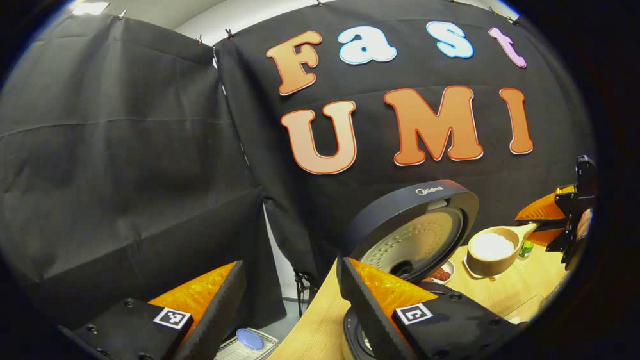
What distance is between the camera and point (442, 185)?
226 millimetres

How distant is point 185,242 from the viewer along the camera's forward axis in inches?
21.44

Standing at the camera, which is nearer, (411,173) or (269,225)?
(411,173)

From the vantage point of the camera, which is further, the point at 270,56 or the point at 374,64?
the point at 270,56

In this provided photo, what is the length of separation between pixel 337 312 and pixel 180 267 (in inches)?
20.45

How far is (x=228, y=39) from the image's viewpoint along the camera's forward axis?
2.876 ft

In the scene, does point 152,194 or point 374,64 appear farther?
point 374,64

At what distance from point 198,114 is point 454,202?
919 millimetres

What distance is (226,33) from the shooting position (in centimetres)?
91.9

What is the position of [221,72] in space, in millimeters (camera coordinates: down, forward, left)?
(-696, 909, 534)

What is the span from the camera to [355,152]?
0.82 metres

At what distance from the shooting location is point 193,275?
53.5 centimetres

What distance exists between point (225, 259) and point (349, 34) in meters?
1.25

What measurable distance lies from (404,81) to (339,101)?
11.57 inches

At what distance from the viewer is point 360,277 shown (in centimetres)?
10.9

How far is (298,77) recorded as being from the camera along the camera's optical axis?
2.757 feet

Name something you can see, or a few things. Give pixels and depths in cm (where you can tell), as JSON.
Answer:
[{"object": "wooden spoon", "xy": [492, 251]}, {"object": "rice cooker", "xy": [408, 245], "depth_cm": 27.4}]

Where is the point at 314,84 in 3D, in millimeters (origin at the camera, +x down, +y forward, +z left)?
(-480, 823, 12)
